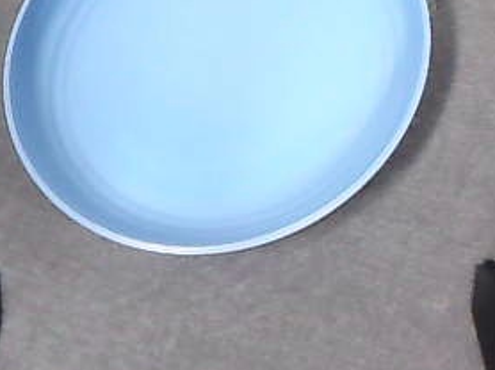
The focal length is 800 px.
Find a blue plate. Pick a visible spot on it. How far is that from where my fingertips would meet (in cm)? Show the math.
Where the fingertips would meet: pixel (243, 289), depth: about 12.3 cm
Blue plate: pixel (216, 59), depth: about 39.0 cm
Ahead = object depth - fingertip depth = 39.0 - 12.3 = 26.7 cm
Right of the fingertips: about -1.1 cm
Down from the fingertips: about -4.8 cm
Straight-line distance = sqrt(ahead^2 + right^2 + down^2) = sqrt(26.7^2 + (-1.1)^2 + (-4.8)^2) = 27.2 cm
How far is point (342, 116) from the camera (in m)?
0.361
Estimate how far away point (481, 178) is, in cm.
34.5
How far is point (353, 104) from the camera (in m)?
0.362
